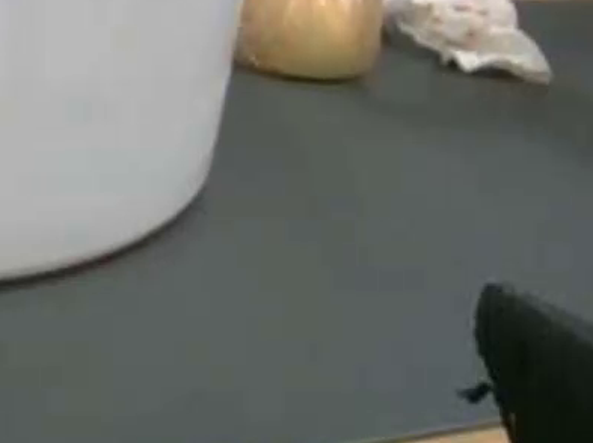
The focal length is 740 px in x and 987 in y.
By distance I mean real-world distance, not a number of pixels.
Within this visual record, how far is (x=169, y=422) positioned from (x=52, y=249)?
0.208 feet

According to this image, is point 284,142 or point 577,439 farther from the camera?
point 284,142

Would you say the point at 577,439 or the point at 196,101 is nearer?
the point at 577,439

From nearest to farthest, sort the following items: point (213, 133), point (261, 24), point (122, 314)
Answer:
point (122, 314) < point (213, 133) < point (261, 24)

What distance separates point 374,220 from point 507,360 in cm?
16.3

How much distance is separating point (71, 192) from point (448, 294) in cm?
12.2

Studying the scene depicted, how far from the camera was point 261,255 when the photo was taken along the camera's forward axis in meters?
0.252

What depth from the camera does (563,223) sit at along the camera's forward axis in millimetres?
306

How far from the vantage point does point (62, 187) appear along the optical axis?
0.207 metres

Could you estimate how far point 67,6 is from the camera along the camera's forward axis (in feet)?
0.602

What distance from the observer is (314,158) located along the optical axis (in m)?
0.322

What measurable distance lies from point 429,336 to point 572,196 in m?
0.127

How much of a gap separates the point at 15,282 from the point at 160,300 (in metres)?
0.045

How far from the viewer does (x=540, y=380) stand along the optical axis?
115 millimetres

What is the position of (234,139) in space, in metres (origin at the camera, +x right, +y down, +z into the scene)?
(-0.028, -0.027, 0.329)

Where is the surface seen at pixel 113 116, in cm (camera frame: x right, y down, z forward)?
(-5.3, -2.3, 20.9)

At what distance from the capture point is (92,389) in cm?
18.2

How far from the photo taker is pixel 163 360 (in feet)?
0.645

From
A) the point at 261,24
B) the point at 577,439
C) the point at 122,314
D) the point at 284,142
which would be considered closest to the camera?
the point at 577,439

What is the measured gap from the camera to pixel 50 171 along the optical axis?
201 mm

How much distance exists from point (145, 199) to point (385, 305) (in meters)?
0.080

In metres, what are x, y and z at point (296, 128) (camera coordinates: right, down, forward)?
(-0.002, -0.032, 0.349)
